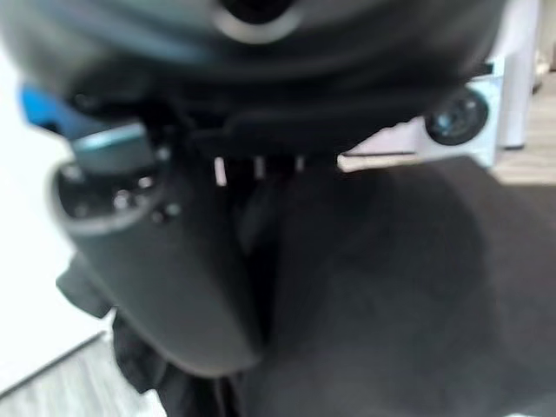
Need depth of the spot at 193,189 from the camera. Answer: 6.3 centimeters
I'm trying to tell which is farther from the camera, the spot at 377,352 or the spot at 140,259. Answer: the spot at 377,352
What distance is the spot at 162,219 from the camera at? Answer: 5.8 centimeters
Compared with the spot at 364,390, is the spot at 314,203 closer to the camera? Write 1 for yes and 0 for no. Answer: 0
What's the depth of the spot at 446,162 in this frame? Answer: 11.3 centimeters
